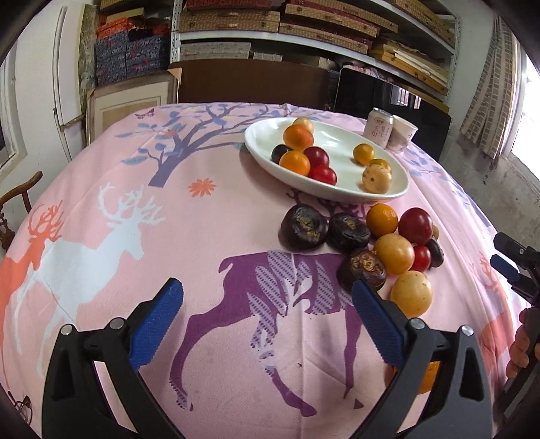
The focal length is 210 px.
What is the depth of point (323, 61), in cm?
92.1
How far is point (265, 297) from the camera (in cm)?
14.8
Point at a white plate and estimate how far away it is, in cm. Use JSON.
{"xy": [263, 134], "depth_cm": 31.7}
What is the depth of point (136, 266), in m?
0.148
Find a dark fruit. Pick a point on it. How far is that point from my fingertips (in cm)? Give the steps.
Where the fingertips would meet: pixel (266, 277), depth ≈ 13.1 cm
Dark fruit: pixel (304, 229), depth ≈ 17.6 cm
Forward = object depth − fingertip depth = 17.6 − 13.1 = 4.5 cm
Right of the fingertips ≈ 3.2 cm
Down from the fingertips ≈ -2.9 cm
Straight-line distance = √(forward² + right² + down²) = √(4.5² + 3.2² + (-2.9)²) = 6.2 cm
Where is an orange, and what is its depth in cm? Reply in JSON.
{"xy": [381, 218], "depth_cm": 19.0}
